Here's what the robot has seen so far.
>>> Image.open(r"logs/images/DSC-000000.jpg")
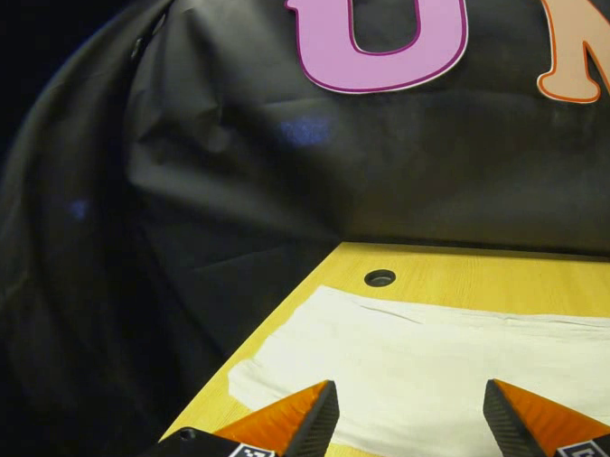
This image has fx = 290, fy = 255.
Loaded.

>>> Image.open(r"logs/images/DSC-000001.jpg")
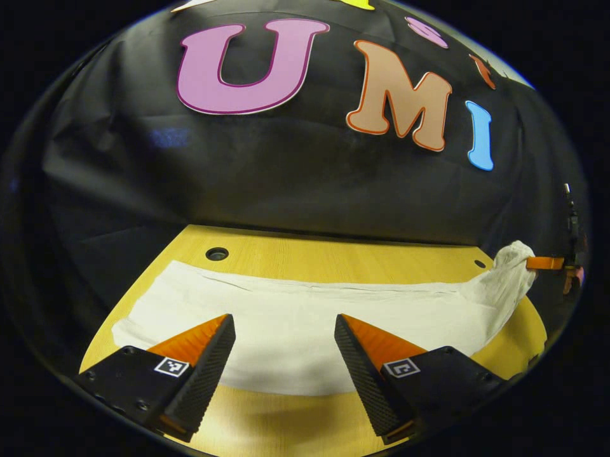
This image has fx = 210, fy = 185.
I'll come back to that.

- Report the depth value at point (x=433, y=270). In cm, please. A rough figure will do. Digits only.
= 48
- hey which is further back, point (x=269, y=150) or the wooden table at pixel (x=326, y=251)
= wooden table at pixel (x=326, y=251)
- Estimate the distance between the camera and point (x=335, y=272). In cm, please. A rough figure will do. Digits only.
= 44
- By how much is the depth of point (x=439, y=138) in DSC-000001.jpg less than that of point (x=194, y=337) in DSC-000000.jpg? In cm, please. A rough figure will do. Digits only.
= 31
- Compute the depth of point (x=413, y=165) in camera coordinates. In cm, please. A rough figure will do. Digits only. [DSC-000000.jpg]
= 44
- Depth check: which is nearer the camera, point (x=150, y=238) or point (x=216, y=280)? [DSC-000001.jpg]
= point (x=216, y=280)
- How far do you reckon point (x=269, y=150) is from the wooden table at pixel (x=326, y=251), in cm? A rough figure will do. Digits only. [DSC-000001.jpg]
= 31
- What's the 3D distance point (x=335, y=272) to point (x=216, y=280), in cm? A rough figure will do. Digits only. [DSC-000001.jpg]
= 25
